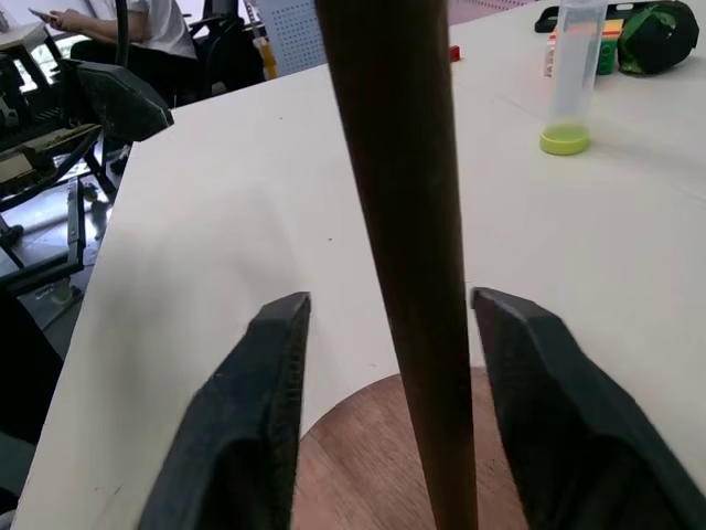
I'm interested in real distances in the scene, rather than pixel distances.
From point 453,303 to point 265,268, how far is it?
0.24 m

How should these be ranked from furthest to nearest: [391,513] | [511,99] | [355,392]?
1. [511,99]
2. [355,392]
3. [391,513]

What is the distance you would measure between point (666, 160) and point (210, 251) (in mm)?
334

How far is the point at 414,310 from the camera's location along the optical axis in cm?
7.3

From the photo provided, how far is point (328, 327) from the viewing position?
0.793ft

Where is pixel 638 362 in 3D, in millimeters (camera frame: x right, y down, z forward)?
(128, 43, 189)

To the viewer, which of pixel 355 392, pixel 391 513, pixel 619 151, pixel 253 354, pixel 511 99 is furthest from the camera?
pixel 511 99

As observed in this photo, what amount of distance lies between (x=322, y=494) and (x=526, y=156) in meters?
0.29

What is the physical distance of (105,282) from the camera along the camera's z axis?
1.073 feet

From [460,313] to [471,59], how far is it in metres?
0.55

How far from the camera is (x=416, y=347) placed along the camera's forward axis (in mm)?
77

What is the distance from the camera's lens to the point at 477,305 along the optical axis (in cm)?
10.0

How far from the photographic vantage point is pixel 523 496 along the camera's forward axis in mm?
80

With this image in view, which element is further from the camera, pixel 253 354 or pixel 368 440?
pixel 368 440

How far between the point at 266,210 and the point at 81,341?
0.16 meters

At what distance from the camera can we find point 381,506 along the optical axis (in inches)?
6.01

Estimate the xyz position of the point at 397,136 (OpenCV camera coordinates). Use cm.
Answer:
(0.7, -1.8, 6.1)

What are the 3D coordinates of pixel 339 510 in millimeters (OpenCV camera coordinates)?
(-3, 88, 155)

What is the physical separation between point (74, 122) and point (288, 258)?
0.481 ft

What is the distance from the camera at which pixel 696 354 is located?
187 mm

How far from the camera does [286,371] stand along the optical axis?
0.238 ft

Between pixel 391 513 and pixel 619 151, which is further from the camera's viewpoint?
pixel 619 151
